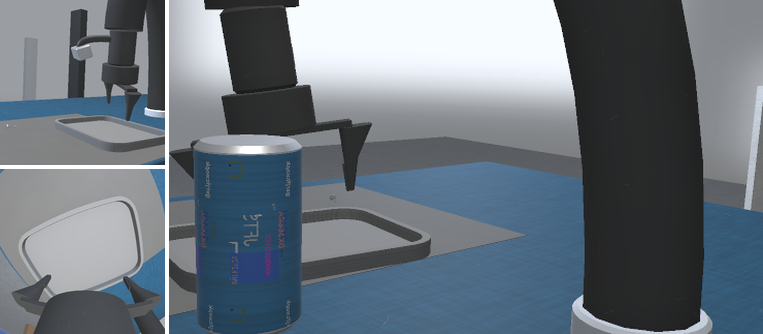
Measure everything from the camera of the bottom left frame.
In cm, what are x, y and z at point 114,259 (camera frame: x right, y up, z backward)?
(6.2, -1.7, -17.3)

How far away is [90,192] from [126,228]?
0.296 ft

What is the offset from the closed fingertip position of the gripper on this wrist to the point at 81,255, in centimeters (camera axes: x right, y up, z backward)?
(-0.8, 3.1, -3.7)

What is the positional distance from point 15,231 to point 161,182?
1.141ft

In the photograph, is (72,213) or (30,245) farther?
(30,245)

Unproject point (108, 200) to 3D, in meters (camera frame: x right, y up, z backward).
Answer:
(0.040, 0.079, -0.122)

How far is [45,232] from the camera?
5.58 inches

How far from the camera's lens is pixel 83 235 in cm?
15.0

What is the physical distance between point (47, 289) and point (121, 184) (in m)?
0.253

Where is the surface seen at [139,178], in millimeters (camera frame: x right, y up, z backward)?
(114, 150, -119)

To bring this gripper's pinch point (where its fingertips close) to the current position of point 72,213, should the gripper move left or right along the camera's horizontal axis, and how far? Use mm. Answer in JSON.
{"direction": "left", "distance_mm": 21}

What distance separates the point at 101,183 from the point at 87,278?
0.592 feet

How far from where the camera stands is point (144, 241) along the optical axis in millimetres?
169

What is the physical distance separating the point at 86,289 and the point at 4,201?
0.831 ft

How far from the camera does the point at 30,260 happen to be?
15.4cm

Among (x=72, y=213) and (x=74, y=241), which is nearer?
(x=72, y=213)

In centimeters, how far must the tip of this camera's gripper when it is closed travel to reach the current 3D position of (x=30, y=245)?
11.4

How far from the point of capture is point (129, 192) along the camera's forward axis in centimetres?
13.0

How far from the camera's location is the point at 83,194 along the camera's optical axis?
0.129 meters

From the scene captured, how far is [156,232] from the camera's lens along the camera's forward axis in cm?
16.5

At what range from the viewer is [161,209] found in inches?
5.70

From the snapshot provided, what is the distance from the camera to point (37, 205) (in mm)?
127

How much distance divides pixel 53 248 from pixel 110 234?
0.103m

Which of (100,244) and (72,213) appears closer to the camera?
(72,213)
